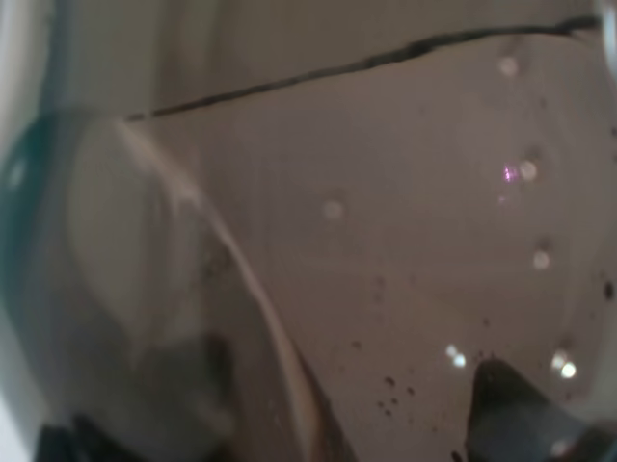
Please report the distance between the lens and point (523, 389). ~0.104m
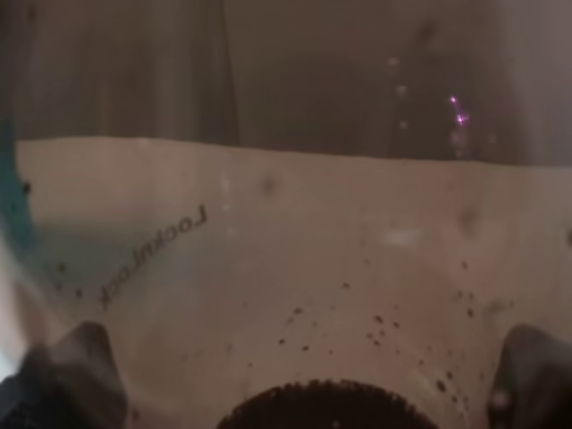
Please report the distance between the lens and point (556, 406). ~0.099m
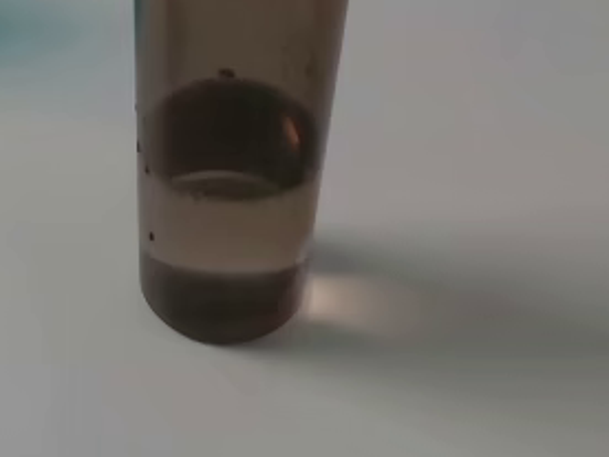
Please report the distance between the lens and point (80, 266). ~0.494m
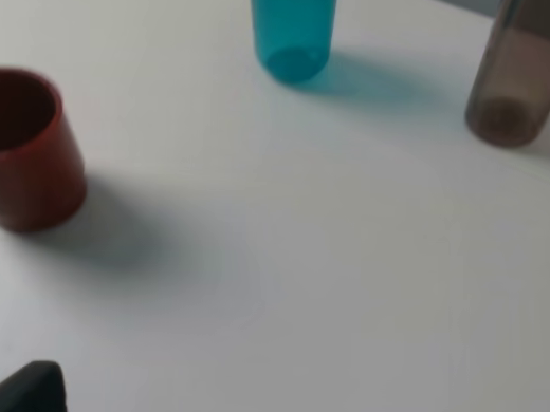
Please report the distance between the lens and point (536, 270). ~0.441m
